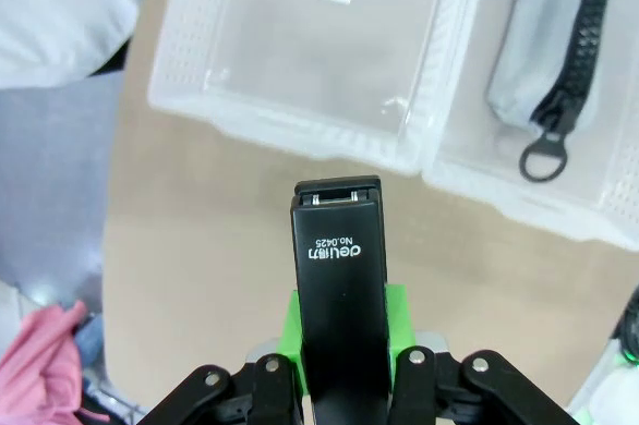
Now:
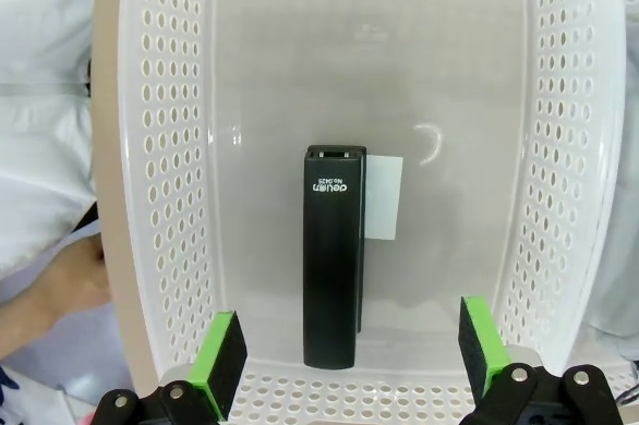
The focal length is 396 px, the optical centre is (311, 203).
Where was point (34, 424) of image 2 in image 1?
out of view
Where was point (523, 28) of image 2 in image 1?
out of view
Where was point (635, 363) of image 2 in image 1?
[534, 119]
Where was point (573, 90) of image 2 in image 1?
out of view
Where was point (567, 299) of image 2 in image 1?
[457, 15]
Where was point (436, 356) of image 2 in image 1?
[369, 110]
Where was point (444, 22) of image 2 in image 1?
out of view
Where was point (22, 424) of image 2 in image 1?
out of view
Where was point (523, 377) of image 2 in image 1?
on the gripper
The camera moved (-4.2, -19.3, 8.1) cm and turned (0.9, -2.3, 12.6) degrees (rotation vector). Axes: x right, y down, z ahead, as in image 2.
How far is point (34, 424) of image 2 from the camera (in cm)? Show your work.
Match in image 1: out of view, so can't triangulate
Depth: about 187.9 cm
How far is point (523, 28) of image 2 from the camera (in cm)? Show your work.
Match in image 1: out of view, so can't triangulate
Depth: about 18.7 cm
